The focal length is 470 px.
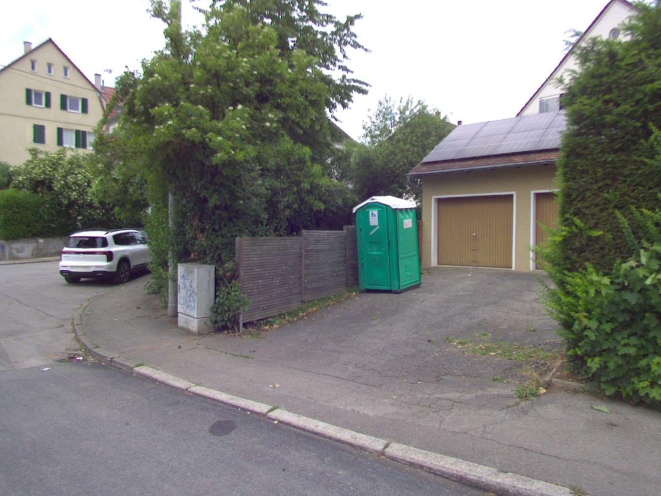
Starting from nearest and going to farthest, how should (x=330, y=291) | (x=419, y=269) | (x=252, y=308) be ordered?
(x=252, y=308) → (x=330, y=291) → (x=419, y=269)

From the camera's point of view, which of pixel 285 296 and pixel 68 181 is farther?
pixel 68 181

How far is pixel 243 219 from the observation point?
810 cm

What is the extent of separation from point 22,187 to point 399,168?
20690 millimetres

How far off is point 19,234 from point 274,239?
2074cm

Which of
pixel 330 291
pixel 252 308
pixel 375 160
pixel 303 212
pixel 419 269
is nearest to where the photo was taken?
pixel 252 308

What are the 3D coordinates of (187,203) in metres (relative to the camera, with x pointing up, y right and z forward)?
(0.75, -2.48, 8.00)

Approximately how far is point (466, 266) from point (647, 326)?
34.2 ft

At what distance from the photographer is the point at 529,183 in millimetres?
13227

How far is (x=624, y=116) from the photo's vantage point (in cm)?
421

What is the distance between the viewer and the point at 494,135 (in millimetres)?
15278

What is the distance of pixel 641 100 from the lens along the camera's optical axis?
4086 mm

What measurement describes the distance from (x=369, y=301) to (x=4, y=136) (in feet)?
141

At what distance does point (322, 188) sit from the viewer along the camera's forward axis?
937cm

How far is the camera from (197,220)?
26.6 ft

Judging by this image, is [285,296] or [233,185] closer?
[233,185]

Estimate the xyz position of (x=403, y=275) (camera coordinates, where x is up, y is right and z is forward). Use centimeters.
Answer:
(-61, 164, 1067)

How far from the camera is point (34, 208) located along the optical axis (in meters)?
24.7

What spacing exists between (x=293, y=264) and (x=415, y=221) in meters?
3.60

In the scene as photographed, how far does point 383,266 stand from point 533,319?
12.7 ft

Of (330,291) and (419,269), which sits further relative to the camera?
(419,269)

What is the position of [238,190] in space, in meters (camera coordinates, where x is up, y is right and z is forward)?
(0.91, -1.51, 7.59)

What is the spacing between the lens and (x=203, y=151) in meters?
6.94
